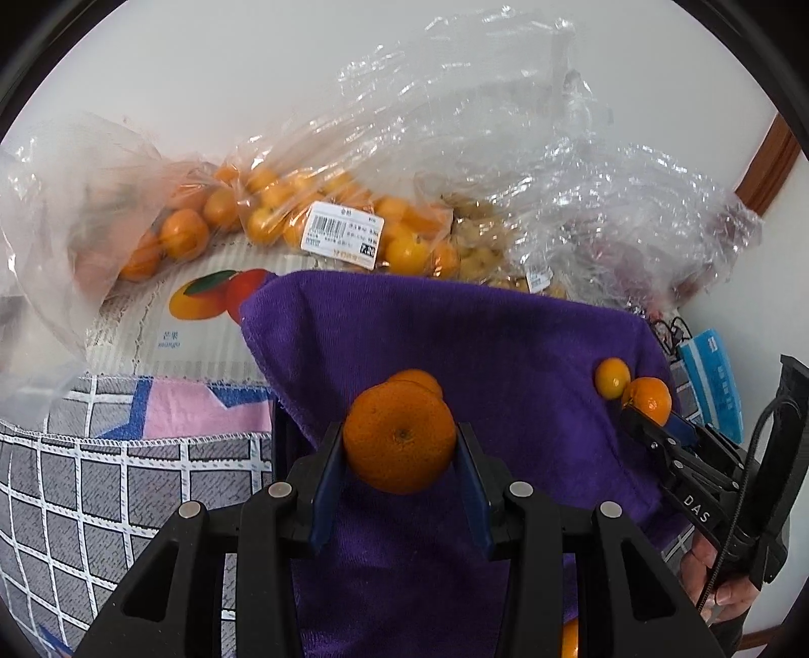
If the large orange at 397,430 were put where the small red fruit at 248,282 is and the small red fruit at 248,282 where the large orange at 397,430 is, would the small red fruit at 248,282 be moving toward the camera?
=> yes
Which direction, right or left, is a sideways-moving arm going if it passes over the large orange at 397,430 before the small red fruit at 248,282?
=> left
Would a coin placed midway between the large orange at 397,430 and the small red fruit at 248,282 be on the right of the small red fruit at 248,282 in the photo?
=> yes
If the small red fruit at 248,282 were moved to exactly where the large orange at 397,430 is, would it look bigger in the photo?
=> yes
